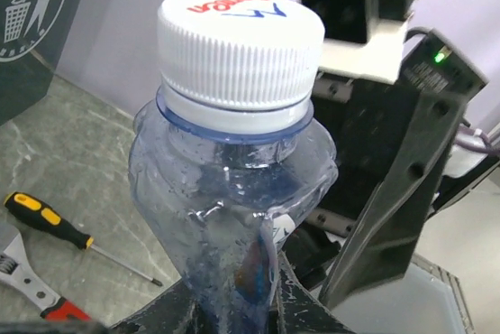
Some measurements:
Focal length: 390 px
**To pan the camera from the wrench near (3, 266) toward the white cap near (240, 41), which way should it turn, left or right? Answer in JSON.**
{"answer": "right"}

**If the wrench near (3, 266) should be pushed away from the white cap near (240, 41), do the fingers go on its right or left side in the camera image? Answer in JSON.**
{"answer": "right"}

